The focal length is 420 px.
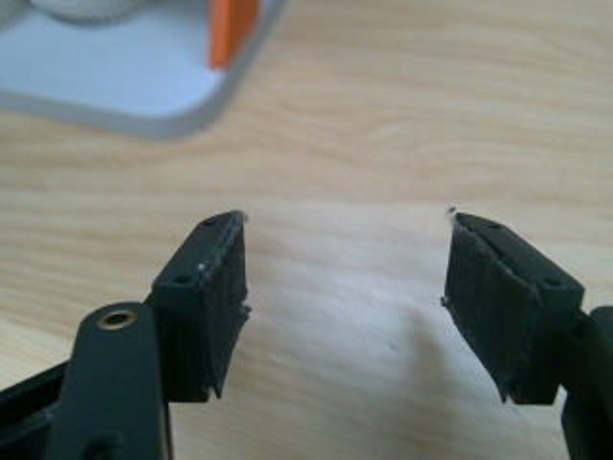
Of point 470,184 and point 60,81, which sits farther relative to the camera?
point 60,81

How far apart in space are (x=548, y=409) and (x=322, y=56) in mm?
156

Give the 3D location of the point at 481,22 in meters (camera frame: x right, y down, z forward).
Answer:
(0.083, -0.098, 0.194)

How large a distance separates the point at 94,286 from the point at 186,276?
7.0 centimetres

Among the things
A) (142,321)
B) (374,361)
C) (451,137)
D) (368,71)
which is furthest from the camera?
(368,71)

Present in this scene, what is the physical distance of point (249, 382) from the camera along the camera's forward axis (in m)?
0.11

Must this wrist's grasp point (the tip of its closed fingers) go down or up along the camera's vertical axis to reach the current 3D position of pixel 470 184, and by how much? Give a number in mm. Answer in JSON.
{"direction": "up", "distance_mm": 24}

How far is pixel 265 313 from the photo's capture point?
0.12m

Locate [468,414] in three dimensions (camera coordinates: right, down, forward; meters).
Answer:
(0.042, 0.048, 0.107)

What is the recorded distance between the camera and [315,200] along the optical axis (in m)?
0.14

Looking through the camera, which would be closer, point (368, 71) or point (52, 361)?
point (52, 361)

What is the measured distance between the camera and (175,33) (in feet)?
0.58

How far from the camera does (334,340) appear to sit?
0.12m

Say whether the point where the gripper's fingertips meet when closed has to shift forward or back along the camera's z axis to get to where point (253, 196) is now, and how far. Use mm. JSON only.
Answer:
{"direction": "forward", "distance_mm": 33}

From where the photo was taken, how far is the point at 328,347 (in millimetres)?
117

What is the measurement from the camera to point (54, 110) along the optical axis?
163mm

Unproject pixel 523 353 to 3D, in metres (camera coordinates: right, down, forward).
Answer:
(0.039, 0.022, 0.074)

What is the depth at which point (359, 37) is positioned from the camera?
0.623ft

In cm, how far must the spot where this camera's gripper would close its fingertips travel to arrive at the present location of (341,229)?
2.7

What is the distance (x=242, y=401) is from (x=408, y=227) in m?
0.07

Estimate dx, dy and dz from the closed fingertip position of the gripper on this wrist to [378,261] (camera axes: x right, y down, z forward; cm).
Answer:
(1.2, 0.1, 1.9)

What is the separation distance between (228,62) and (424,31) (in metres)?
0.09

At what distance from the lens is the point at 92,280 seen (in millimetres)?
130

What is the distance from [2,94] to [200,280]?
0.493 ft

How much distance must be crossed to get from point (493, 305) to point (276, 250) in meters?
0.07

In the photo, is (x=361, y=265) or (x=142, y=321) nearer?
(x=142, y=321)

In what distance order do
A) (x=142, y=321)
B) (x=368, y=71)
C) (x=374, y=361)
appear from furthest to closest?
(x=368, y=71) → (x=374, y=361) → (x=142, y=321)
